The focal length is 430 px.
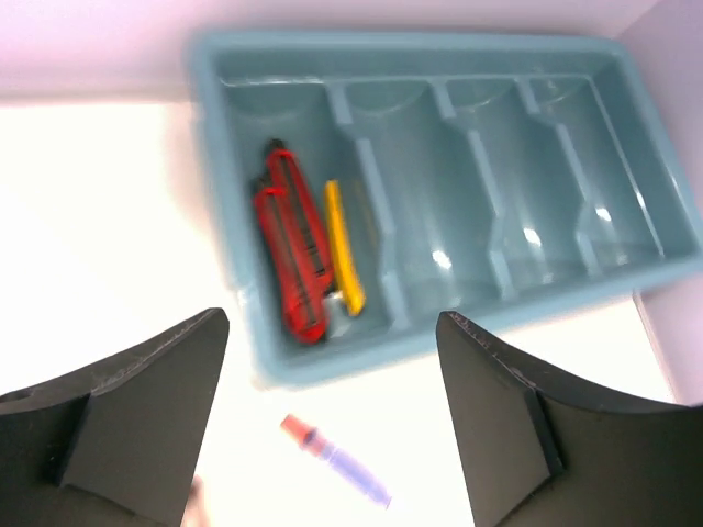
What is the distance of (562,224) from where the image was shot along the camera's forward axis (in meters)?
0.477

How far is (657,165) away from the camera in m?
0.489

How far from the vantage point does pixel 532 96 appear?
0.498 metres

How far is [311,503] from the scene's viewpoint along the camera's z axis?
14.34 inches

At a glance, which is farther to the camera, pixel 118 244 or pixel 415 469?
pixel 415 469

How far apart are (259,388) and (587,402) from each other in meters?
0.338

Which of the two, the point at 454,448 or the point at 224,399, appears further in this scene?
the point at 454,448

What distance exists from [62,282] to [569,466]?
0.392m

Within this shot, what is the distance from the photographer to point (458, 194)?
1.473ft

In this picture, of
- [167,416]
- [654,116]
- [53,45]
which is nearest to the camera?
[167,416]

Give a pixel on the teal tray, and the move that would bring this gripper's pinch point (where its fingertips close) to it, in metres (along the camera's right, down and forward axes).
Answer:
(406,44), offset (0.064, -0.238, 0.267)

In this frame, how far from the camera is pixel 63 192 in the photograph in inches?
14.46

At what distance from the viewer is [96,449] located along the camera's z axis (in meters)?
0.075

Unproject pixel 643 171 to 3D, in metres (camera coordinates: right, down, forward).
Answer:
(0.352, -0.118, 0.505)

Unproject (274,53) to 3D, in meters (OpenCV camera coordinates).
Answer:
(-0.065, -0.192, 0.377)

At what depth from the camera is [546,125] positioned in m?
0.478

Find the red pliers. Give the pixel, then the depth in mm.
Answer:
(291,258), 379 mm

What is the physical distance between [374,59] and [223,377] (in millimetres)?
332

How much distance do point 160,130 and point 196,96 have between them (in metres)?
0.097
